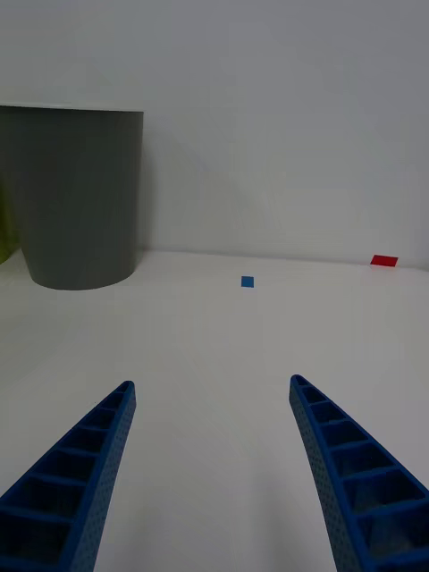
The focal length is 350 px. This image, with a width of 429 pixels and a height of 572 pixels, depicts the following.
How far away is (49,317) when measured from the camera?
450 millimetres

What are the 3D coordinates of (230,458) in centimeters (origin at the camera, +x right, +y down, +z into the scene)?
(1.5, 13.0, 26.9)

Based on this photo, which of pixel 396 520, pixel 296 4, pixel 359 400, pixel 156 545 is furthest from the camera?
pixel 296 4

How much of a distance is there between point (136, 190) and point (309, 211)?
287mm

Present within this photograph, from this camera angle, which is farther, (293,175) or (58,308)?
(293,175)

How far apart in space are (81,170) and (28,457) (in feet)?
1.04

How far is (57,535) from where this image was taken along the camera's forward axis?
0.303ft

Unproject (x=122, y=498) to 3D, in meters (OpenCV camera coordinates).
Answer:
(-0.061, 0.146, 0.243)

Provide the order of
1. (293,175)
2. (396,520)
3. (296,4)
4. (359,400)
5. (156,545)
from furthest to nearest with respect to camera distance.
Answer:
(293,175) → (296,4) → (359,400) → (156,545) → (396,520)

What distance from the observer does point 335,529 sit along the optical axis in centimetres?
9.3

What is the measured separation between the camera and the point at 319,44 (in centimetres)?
47.2

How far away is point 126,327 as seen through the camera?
1.416 ft

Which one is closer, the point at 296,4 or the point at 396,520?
the point at 396,520

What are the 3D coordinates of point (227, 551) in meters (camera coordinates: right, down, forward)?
(0.010, 0.160, 0.211)

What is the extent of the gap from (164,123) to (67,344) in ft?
1.23

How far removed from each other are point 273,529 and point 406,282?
45.2 centimetres

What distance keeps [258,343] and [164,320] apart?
4.85 inches

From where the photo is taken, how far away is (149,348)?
0.40 m

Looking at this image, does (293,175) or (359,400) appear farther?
(293,175)

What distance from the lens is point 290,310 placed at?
0.47 metres

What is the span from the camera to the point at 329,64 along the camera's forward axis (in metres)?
0.48

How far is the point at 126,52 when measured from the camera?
52.0 centimetres

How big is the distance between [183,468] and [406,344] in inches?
11.32
